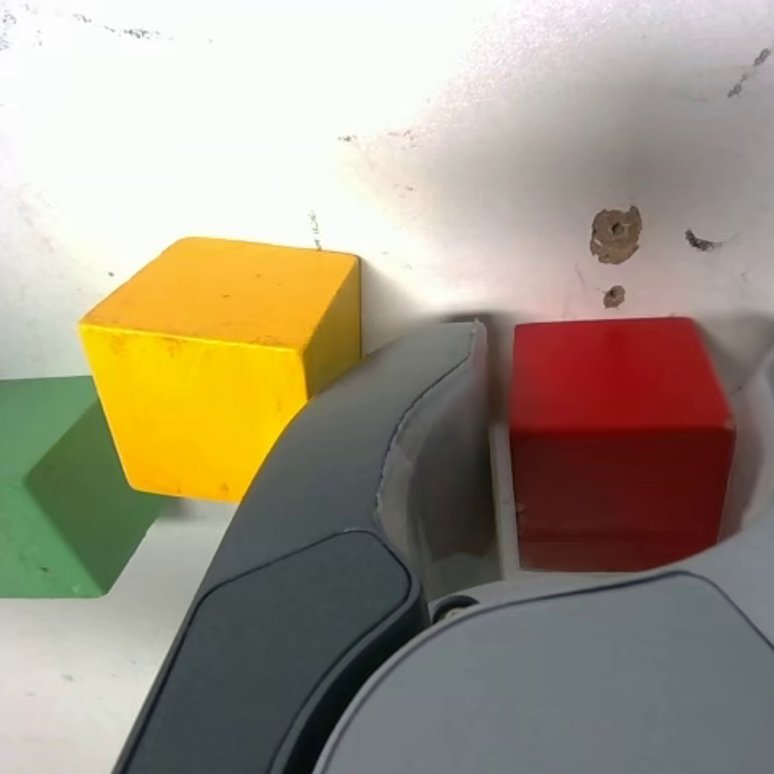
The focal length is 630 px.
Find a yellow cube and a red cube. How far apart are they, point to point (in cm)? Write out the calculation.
Yellow cube: pixel (226, 362), depth ≈ 11.0 cm
Red cube: pixel (616, 444), depth ≈ 11.0 cm
Gap in the image plane ≈ 7.0 cm
Depth gap = 11.0 - 11.0 = 0.0 cm
Total distance = √(gap in the image plane² + depth gap²) = √(7.0² + 0.0²) = 7.0 cm
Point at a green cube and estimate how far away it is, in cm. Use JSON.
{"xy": [34, 482], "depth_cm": 13.5}
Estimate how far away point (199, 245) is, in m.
0.135
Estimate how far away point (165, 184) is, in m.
0.132
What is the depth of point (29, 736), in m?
0.295
